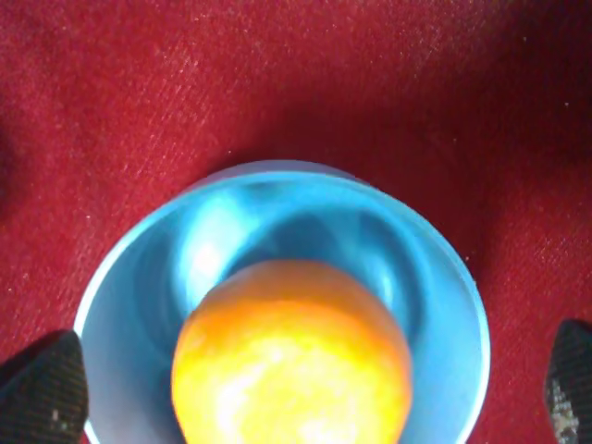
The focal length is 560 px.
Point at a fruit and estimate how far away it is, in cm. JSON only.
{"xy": [291, 357], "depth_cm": 15.1}
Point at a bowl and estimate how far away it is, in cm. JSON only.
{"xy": [444, 277], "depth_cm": 17.6}
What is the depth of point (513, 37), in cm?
18.9
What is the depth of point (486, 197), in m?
0.205
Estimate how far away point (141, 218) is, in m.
0.197
